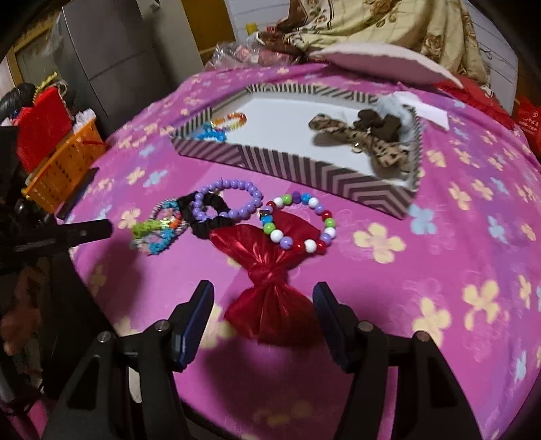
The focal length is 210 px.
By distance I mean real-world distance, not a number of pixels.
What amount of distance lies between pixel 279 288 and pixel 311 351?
5.0 cm

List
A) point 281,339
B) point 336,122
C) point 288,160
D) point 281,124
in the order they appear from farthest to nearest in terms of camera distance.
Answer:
point 281,124
point 336,122
point 288,160
point 281,339

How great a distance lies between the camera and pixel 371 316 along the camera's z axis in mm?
123

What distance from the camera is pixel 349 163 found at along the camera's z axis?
213 millimetres

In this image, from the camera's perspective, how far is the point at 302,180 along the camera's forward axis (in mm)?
202

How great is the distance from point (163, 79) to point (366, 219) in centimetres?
166.2

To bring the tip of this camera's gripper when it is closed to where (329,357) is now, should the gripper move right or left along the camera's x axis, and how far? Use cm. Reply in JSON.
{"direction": "right", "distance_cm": 4.5}

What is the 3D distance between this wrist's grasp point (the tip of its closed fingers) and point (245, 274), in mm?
37

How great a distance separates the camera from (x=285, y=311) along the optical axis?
0.408 feet

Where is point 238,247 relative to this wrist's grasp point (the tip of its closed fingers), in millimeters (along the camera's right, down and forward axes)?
(-17, -25, 15)

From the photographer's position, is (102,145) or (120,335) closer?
(120,335)

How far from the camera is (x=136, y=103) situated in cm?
101.0

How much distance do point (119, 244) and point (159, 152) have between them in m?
0.20

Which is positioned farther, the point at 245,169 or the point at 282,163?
the point at 245,169

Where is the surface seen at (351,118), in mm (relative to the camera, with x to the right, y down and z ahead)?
(145, -181, 274)

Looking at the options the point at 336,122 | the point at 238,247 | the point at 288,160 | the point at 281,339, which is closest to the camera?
the point at 281,339

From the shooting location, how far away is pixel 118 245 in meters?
0.22

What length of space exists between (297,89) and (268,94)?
7.0cm

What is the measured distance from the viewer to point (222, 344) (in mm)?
134

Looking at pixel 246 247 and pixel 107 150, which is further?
pixel 107 150

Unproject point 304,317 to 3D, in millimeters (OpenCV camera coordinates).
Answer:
(29, 56, 125)

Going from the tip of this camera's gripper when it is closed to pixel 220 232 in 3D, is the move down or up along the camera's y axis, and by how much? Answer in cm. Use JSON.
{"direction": "up", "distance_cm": 3.6}

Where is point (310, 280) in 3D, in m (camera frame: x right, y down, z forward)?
(0.038, 0.037, 0.150)

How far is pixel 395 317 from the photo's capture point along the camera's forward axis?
118 millimetres

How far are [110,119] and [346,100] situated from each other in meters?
1.34

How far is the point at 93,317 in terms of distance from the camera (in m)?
0.16

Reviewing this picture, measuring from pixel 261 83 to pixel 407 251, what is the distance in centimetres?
51.0
